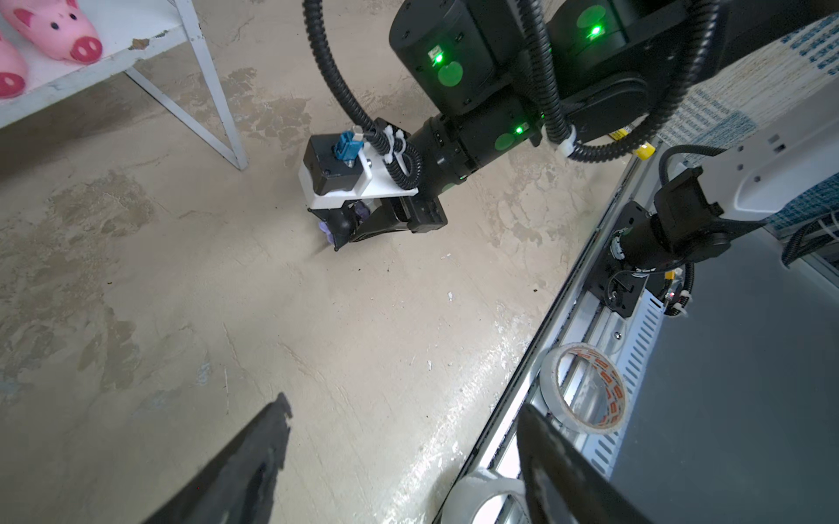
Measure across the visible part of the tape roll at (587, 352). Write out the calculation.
True size ≈ 9.7 cm
Edge pixels: (543, 397), (622, 381)
Size in the image = √((622 − 543)² + (397 − 381)²) = 81 px
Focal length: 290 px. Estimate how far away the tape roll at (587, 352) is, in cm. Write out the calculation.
Distance = focal length × true size / size in the image = 290 × 9.7 / 81 = 34.7 cm
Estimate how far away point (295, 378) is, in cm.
29.2
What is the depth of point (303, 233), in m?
0.35
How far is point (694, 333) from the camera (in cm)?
42.4
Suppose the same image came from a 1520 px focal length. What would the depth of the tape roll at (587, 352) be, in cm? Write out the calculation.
Distance = focal length × true size / size in the image = 1520 × 9.7 / 81 = 182.0 cm
